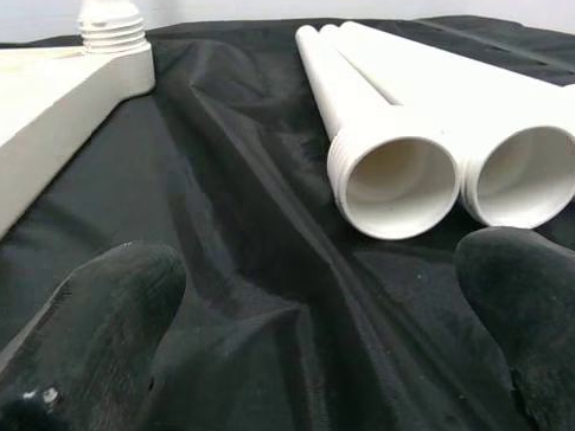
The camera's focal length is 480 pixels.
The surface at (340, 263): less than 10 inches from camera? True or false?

True

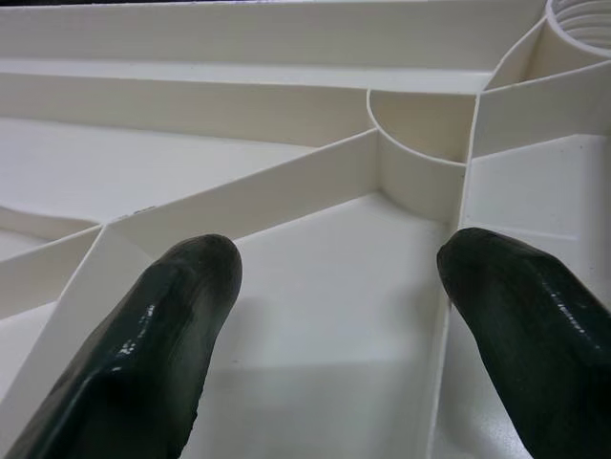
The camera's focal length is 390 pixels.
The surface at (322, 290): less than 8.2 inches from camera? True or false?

True

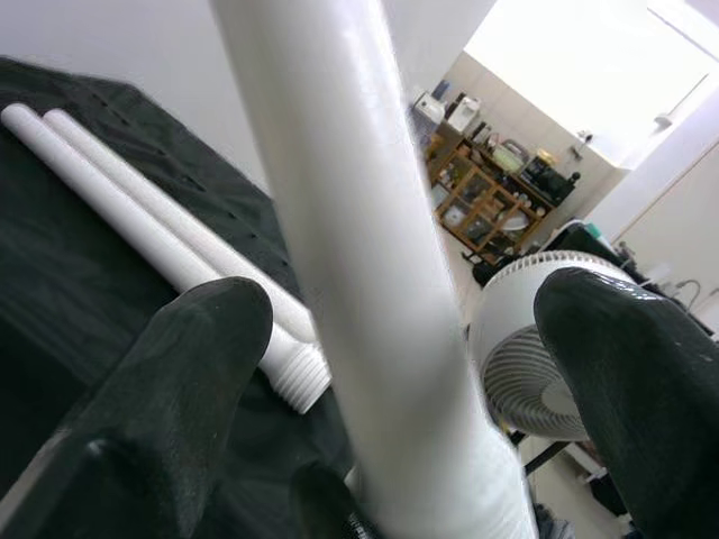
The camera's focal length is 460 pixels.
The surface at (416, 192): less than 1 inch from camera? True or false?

False

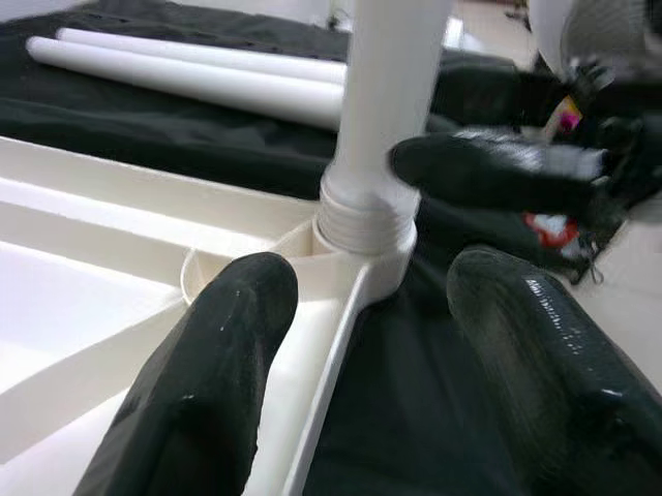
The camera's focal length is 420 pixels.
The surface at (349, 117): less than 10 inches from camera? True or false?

True

